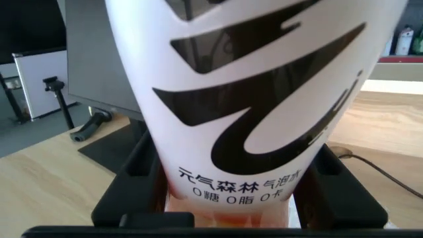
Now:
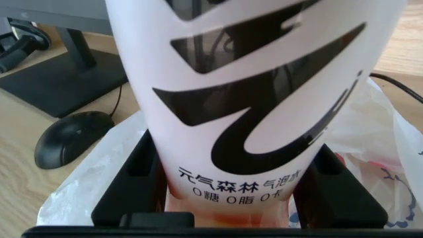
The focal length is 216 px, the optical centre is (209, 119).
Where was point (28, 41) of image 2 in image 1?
[99, 117]
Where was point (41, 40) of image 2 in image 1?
[107, 115]
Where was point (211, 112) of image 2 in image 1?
on the gripper
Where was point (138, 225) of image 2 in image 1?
on the gripper
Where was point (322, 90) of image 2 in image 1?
on the gripper
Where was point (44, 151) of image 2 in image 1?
hidden
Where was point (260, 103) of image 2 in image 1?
on the gripper
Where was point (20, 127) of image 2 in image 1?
[101, 187]
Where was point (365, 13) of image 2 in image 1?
on the gripper
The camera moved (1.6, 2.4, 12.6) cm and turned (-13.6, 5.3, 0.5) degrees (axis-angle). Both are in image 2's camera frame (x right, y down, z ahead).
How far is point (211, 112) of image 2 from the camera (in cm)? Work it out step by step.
Same point in image 1: it moves with the camera, so can't triangulate
Depth ≈ 5.2 cm
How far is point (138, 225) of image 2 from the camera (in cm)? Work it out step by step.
Same point in image 1: it moves with the camera, so can't triangulate
Depth ≈ 6.1 cm
